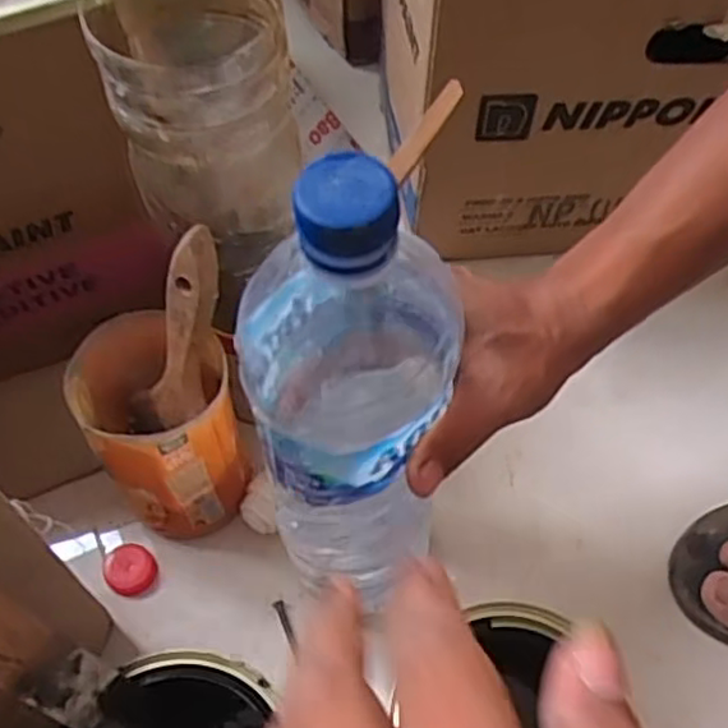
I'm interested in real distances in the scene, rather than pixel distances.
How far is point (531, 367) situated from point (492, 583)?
196mm

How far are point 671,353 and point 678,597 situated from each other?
7.72 inches

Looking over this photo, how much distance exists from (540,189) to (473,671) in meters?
0.47

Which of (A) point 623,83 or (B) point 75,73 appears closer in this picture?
(B) point 75,73

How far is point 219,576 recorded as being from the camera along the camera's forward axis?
0.50 m

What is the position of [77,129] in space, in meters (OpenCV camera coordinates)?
(-0.146, -0.119, 0.435)

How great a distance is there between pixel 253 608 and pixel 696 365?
1.213ft

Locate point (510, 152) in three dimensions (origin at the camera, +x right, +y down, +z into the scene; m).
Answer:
(0.098, -0.140, 0.550)

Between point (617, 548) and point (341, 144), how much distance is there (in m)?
0.39

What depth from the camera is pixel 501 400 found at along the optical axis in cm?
35.1

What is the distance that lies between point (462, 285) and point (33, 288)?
0.939ft

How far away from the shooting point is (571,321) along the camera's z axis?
14.53 inches

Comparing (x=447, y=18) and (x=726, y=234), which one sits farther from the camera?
(x=447, y=18)

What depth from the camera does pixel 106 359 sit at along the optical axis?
1.512ft

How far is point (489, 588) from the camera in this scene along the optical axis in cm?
49.6

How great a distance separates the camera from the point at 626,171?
1.871 ft

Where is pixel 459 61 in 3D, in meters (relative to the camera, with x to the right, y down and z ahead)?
(0.056, -0.176, 0.487)

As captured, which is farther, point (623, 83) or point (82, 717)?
point (623, 83)

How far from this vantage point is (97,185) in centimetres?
46.7

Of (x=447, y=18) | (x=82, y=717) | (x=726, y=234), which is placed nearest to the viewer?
(x=82, y=717)

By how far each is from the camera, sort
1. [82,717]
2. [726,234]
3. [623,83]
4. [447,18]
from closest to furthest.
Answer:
1. [82,717]
2. [726,234]
3. [447,18]
4. [623,83]

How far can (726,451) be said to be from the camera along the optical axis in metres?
0.57

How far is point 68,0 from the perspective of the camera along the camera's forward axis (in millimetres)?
376
